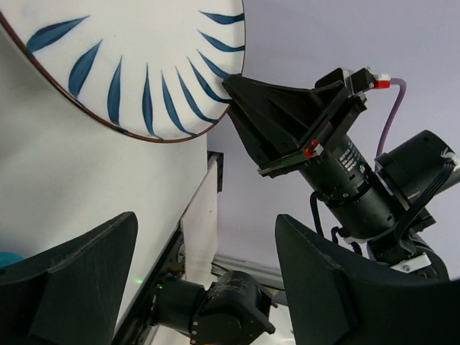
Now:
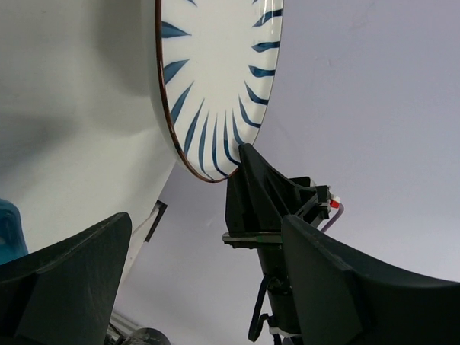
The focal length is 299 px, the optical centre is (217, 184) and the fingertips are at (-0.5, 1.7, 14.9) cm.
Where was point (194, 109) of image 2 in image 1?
[139, 81]
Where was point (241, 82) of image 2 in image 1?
[194, 15]
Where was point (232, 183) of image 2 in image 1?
[235, 119]
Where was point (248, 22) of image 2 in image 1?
out of view
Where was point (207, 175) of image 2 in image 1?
[188, 133]
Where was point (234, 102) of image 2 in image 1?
[196, 40]
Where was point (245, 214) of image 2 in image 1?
[261, 145]
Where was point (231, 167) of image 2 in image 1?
[221, 108]
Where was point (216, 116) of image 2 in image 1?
[176, 69]
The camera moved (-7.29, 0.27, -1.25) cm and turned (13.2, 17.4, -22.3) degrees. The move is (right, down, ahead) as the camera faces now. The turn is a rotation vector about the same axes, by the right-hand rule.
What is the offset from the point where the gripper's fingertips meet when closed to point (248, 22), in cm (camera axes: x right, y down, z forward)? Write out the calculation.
Same point in image 1: out of view, so can't triangulate
Depth by eye ≈ 24.4 cm
Right of the camera ≈ 2.6 cm
Down from the camera ≈ -13.4 cm
Offset = (right, down, depth) - fingertips = (2.6, -13.4, 24.4) - (-0.5, 1.7, 14.9) = (3.1, -15.1, 9.5) cm
Would the fingertips close on that exact spot? no
